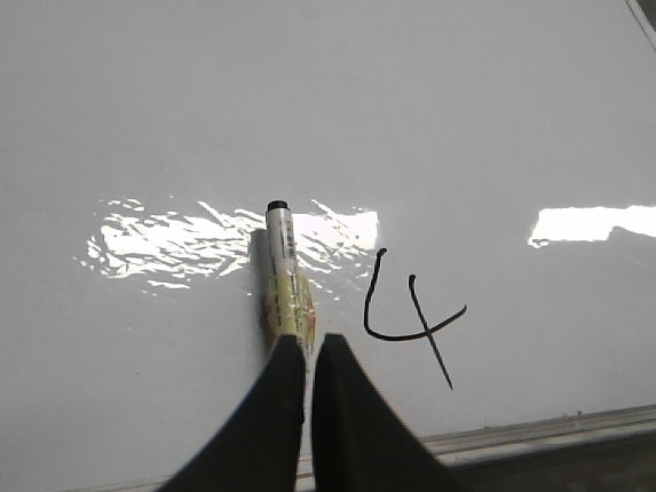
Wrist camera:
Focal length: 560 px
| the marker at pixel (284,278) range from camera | 32.8 cm |
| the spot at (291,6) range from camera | 44.8 cm |
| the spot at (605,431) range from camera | 39.2 cm |
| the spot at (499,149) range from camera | 47.1 cm |
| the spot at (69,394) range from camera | 28.6 cm |
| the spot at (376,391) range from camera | 11.0 cm |
